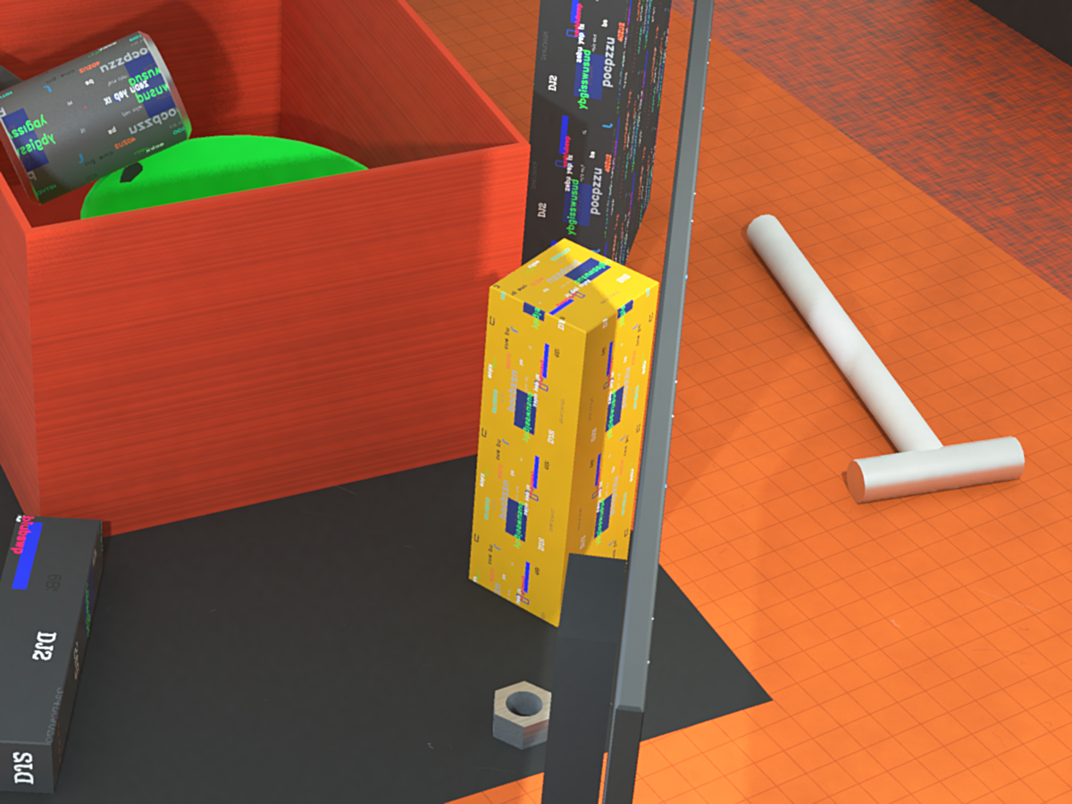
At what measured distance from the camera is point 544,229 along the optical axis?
170.3 cm

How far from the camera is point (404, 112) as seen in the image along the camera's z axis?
1683 mm

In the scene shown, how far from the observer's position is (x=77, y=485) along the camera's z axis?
1519 mm

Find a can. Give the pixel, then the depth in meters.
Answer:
[91, 117], 1.606 meters

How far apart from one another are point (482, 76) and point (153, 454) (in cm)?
60.9

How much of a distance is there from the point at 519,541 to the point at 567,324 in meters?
0.161

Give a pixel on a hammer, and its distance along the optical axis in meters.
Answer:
(880, 392), 1.686 meters

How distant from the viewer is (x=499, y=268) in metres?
1.563

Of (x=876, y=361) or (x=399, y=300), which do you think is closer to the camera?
(x=399, y=300)

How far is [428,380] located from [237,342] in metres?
0.135

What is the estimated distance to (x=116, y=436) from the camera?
1.511 m

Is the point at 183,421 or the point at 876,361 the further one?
the point at 876,361

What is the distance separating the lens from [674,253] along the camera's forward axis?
3.142 ft

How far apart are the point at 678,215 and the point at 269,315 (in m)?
0.569

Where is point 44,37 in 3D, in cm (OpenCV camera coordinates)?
(-33.8, -25.0, 179.7)

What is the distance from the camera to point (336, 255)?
1.505 metres

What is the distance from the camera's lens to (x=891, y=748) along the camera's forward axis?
1.449 m

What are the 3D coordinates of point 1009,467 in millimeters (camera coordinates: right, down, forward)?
(297, 41, 1642)

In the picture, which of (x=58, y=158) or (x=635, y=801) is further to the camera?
(x=58, y=158)
